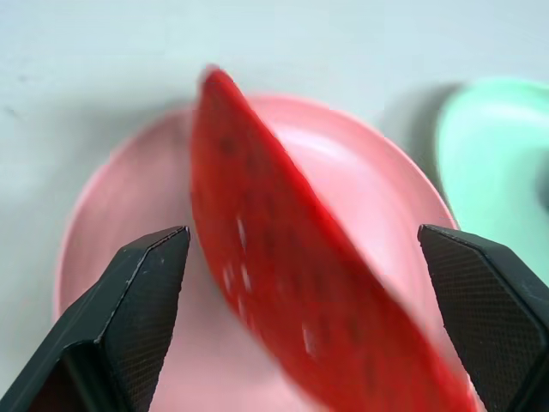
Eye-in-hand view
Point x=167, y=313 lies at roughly 3.2 in from the camera.
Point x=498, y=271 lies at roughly 2.7 in from the camera.
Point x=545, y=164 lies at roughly 10.1 in from the camera.
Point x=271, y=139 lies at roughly 4.3 in from the camera.
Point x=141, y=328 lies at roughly 2.7 in from the camera.
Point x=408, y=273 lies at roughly 7.5 in from the camera.
